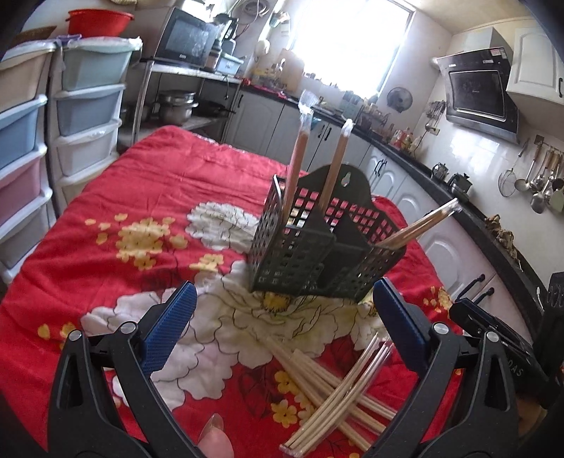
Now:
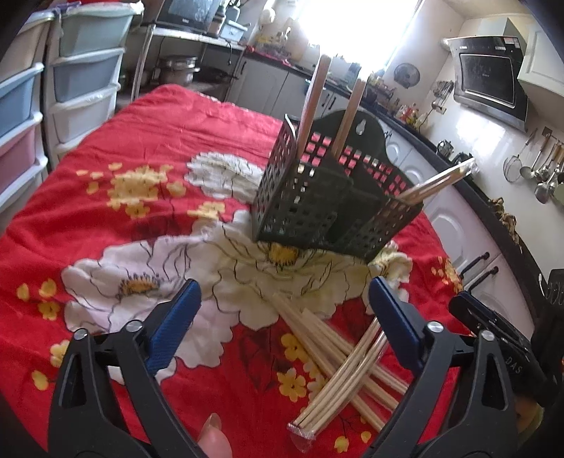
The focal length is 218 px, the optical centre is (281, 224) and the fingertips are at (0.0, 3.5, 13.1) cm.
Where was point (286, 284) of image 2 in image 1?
[279, 328]
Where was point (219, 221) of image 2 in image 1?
[218, 274]
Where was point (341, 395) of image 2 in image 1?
[329, 420]
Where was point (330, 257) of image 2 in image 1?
[320, 302]
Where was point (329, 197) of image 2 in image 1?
[315, 252]
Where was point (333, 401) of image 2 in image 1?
[322, 426]
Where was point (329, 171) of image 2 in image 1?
[313, 231]
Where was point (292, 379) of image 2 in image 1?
[284, 408]
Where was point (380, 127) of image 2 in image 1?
[364, 177]
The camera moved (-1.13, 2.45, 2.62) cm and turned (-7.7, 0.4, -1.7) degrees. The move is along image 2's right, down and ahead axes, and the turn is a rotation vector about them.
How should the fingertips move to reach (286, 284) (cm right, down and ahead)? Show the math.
Match in image 1: (279, 328)
Lens distortion: small
Corrected for the turn = (279, 328) rotated by (7.7, -0.4, 1.7) degrees = (275, 294)
Parallax in x = 275 - 286 = -11 px
Pixels from centre = 275 - 281 = -6 px
Depth = (focal length * move right - pixels from centre * move ahead) / parallax = (218 * (-1.13) - (-6) * 2.62) / (-11) = (-246.34 - (-15.72)) / (-11) = -230.62 / (-11) = 21.0 cm
Right of the camera = (x - centre x) * depth / focal length = (286 - 281) * 21.0 / 218 = 0.5 cm
Down from the camera = (y - centre y) * depth / focal length = (284 - 224) * 21.0 / 218 = 5.8 cm
From the fingertips = (right, down, depth) - fingertips = (0.5, 5.8, 21.0) - (0.0, 3.5, 13.1) = (0.5, 2.3, 7.9) cm
If I closed now, would that point be between the fingertips? no
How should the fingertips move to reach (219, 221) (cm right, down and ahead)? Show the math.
Match in image 1: (218, 274)
Lens distortion: too large to triangulate
Depth: about 20.5 cm
Right of the camera: about -6.0 cm
Down from the camera: about -0.3 cm
From the fingertips = (right, down, depth) - fingertips = (-6.0, -0.3, 20.5) - (0.0, 3.5, 13.1) = (-6.0, -3.8, 7.4) cm
If I closed now, would that point be between the fingertips? no
